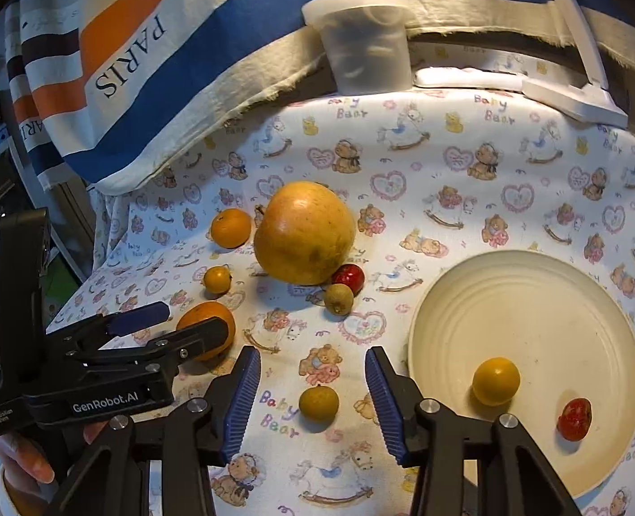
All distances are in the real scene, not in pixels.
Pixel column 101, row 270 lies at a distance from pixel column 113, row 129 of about 11.9 inches.
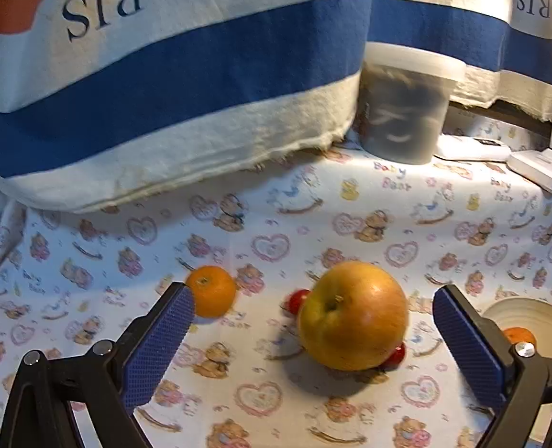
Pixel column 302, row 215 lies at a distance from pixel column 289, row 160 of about 2.0 inches.
